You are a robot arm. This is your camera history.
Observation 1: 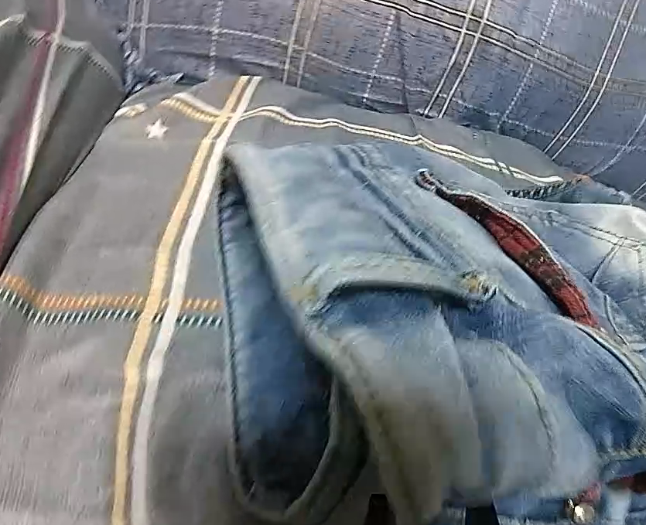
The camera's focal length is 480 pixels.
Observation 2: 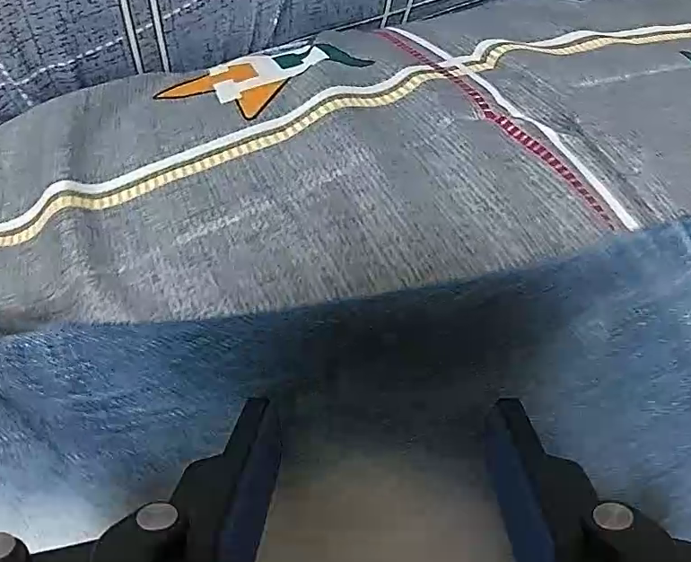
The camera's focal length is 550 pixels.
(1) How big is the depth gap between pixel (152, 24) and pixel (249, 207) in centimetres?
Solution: 5.9 centimeters
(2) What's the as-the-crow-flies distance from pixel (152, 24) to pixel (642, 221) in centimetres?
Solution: 24.0 centimeters
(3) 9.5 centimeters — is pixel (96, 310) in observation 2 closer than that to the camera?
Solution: no
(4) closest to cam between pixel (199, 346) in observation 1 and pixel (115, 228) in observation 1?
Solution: pixel (199, 346) in observation 1
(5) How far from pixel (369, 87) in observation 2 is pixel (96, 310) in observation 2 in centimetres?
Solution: 14.2 centimeters
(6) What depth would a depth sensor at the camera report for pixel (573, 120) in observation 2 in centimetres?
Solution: 20.0 centimeters
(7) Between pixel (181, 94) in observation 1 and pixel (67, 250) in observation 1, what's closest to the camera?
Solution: pixel (67, 250) in observation 1
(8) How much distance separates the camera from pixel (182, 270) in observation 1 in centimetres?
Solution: 21.0 centimeters
